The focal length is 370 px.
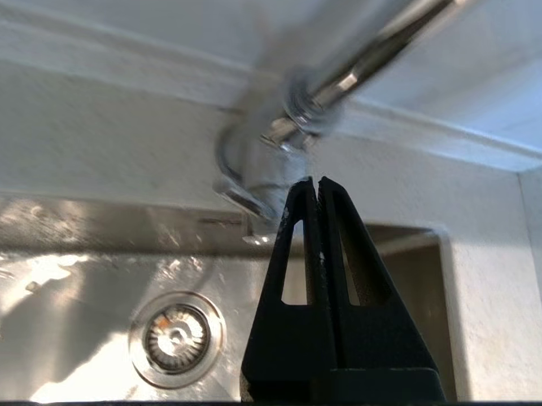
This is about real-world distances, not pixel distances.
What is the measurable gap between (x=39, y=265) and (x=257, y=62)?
0.335 metres

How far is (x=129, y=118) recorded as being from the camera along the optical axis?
0.275 metres

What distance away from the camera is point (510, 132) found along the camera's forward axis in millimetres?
397

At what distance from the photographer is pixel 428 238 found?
1.334ft

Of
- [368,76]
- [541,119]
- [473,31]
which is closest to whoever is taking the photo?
[368,76]

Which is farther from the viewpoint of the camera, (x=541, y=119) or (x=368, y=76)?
(x=541, y=119)

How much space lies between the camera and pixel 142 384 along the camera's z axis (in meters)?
0.440

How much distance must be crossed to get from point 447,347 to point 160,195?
13.31 inches

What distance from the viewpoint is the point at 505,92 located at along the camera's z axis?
1.067 ft

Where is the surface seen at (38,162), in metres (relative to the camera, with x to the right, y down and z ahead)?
(-0.149, -0.026, 0.239)

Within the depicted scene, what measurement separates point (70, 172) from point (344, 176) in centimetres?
23.2

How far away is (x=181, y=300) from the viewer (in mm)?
483

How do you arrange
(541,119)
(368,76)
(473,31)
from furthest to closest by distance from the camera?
(541,119) > (473,31) > (368,76)

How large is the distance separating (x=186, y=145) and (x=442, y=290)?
311 mm

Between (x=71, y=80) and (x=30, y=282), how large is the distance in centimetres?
26.3

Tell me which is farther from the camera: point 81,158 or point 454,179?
point 454,179

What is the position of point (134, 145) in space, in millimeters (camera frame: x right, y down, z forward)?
(-100, -42, 272)

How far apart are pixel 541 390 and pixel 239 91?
18.96 inches

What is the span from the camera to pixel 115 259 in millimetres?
460

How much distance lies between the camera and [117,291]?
1.486ft

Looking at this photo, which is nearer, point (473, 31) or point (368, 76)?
point (368, 76)

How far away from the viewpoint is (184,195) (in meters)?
0.281

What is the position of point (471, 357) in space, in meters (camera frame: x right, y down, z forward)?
(0.213, 0.165, 0.377)
